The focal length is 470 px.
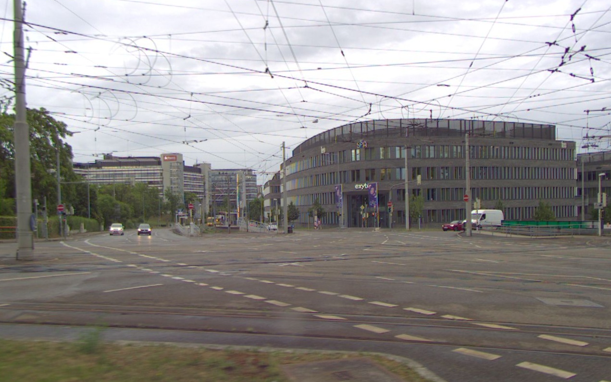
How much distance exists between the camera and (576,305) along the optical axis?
28.3ft

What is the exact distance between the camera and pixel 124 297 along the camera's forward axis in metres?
7.99

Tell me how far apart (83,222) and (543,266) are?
6752 cm

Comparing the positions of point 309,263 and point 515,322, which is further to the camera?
point 309,263

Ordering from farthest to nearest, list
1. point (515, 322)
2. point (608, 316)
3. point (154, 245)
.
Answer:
point (154, 245) > point (608, 316) > point (515, 322)

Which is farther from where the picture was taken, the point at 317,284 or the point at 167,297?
the point at 317,284

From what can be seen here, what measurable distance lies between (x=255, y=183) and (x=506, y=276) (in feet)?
149

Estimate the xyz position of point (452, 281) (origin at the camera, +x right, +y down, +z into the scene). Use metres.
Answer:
(3.44, 2.08, 11.64)

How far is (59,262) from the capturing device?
44.0ft

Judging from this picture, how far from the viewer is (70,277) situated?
34.0ft

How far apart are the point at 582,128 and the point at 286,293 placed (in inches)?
967

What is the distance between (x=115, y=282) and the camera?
31.9ft

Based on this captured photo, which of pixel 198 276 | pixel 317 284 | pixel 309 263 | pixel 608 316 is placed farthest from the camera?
pixel 309 263

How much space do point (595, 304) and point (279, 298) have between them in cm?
552

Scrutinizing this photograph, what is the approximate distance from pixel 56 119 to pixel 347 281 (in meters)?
58.8

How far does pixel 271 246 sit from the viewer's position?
22.6 meters

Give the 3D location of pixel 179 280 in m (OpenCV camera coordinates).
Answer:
(-2.86, 1.93, 10.32)

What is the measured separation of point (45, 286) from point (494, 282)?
33.2 ft

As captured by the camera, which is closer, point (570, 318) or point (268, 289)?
point (570, 318)

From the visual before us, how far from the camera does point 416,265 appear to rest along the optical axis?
47.9ft

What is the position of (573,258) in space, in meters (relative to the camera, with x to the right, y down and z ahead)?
(9.27, 2.30, 17.68)

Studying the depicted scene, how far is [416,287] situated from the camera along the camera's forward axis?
10.3 metres

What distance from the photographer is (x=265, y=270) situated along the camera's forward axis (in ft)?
42.2
